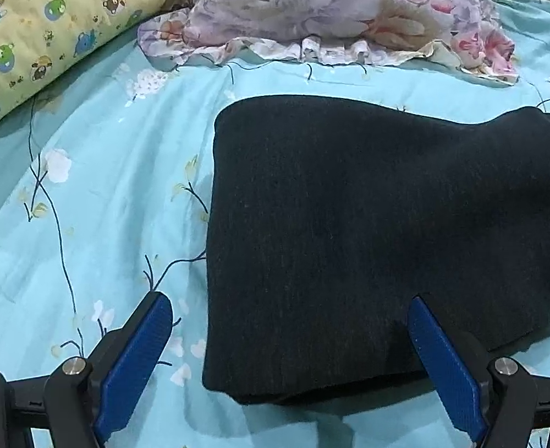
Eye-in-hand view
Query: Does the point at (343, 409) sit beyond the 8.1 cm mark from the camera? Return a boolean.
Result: true
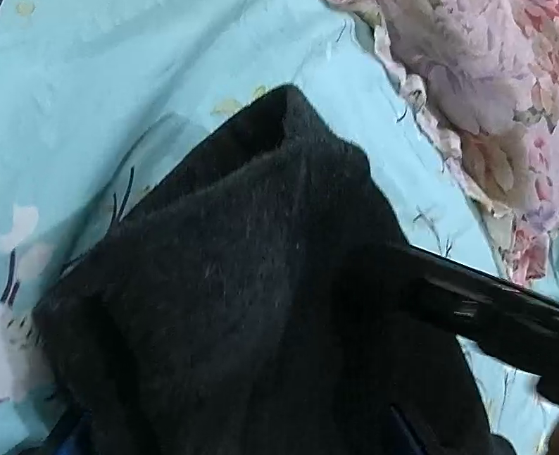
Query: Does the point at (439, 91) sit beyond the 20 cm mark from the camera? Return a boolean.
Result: true
